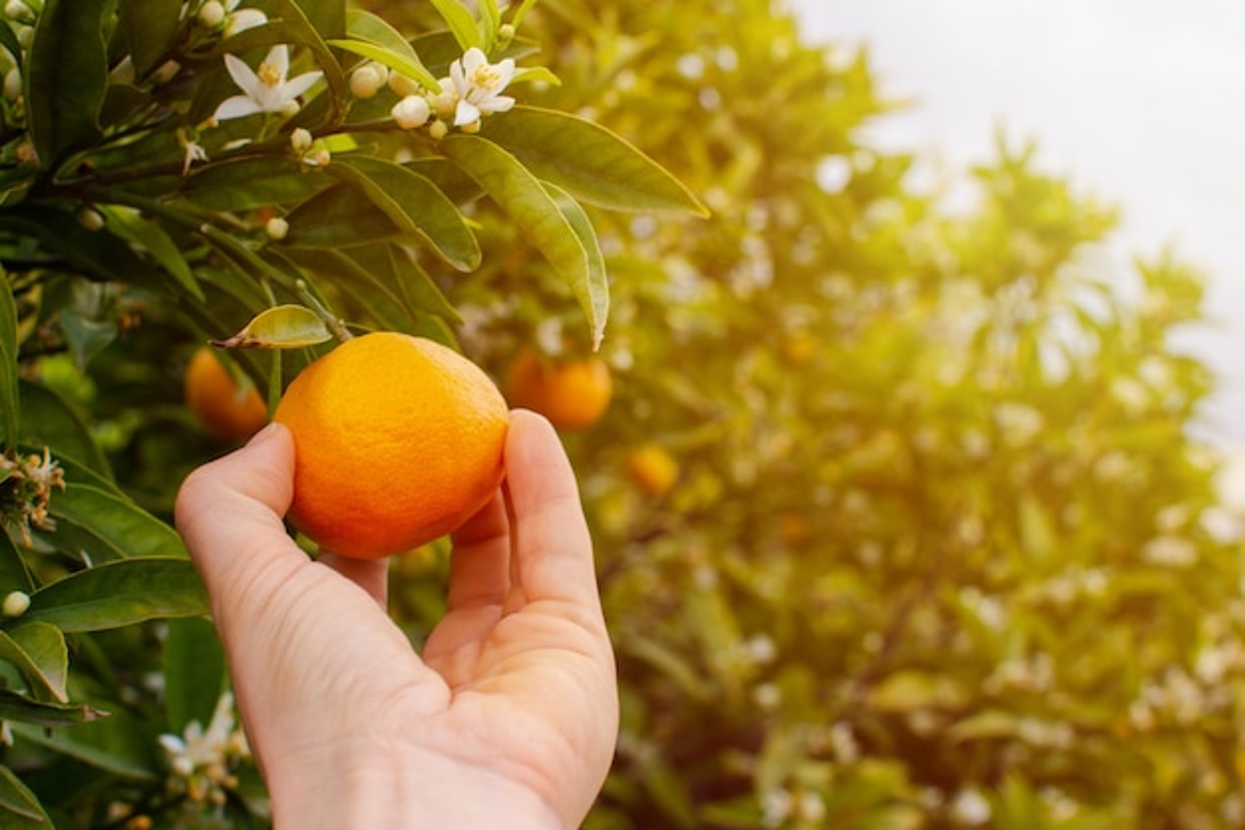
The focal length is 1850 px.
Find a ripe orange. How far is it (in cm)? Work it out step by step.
Position in the image: (392, 444)
Edge pixels: (299, 528), (478, 367)
Span in the image = √((478 − 299)² + (528 − 367)²) = 241 px
Actual span ≈ 6.5 cm
Distance from the camera = focal length × actual span ÷ span in the image = 1850 × 6.5 ÷ 241 = 49.9 cm
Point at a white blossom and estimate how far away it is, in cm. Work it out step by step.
Position in the image: (265, 86)
Edge pixels: (213, 116), (321, 72)
Span in the image = √((321 − 213)² + (116 − 72)²) = 117 px
Actual span ≈ 3.2 cm
Distance from the camera = focal length × actual span ÷ span in the image = 1850 × 3.2 ÷ 117 = 50.6 cm
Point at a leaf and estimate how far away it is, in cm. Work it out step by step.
Position in the image: (589, 162)
Edge pixels: (488, 118), (707, 213)
Span in the image = √((707 − 488)² + (213 − 118)²) = 239 px
Actual span ≈ 6.8 cm
Distance from the camera = focal length × actual span ÷ span in the image = 1850 × 6.8 ÷ 239 = 52.6 cm
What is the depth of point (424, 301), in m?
0.55
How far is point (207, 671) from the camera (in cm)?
65.2
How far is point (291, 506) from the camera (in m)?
0.51
